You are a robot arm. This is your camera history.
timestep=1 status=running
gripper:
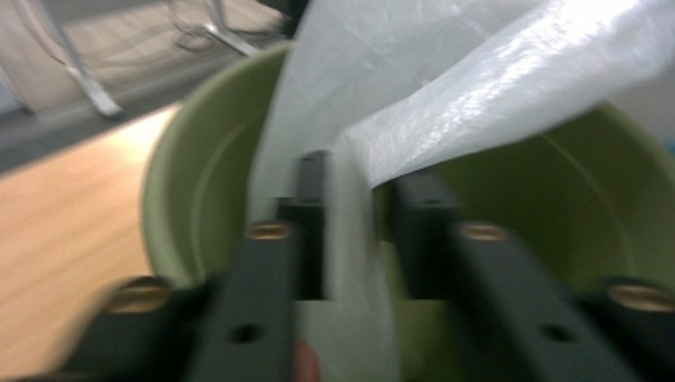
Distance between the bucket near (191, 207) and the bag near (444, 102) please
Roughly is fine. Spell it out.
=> one hundred eleven millimetres
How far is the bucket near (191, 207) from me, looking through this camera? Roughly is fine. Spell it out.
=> one hundred fifty millimetres
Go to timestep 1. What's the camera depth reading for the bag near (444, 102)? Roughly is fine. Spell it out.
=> one hundred six millimetres
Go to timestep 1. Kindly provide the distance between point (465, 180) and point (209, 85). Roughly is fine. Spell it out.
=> one hundred seventy-five millimetres
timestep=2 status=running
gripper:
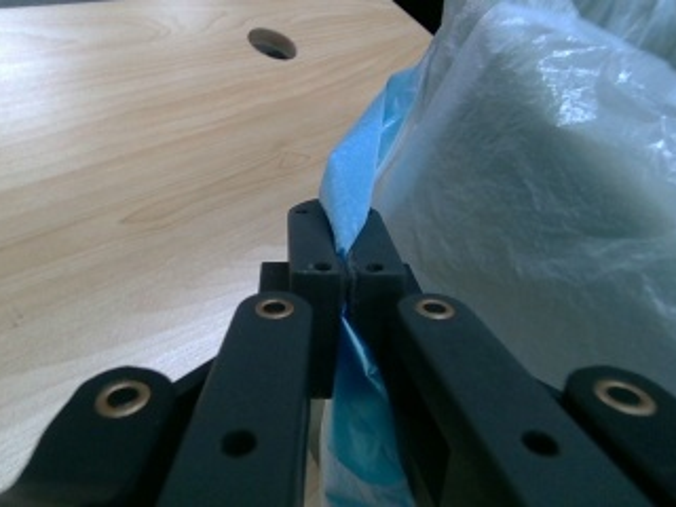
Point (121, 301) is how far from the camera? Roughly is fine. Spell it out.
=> two hundred thirty-two millimetres
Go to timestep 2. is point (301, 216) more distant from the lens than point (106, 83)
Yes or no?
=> no
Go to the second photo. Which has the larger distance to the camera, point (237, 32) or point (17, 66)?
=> point (237, 32)
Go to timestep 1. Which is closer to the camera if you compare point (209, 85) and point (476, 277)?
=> point (476, 277)
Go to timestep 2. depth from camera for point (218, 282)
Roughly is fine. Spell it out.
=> two hundred sixty-three millimetres
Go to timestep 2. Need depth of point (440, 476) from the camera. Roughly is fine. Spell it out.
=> sixty-five millimetres
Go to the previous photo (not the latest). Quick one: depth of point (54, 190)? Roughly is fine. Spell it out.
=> three hundred seventy-six millimetres
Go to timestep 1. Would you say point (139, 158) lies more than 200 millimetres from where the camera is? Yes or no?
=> yes
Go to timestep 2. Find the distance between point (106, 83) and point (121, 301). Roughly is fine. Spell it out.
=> one hundred seventy-eight millimetres
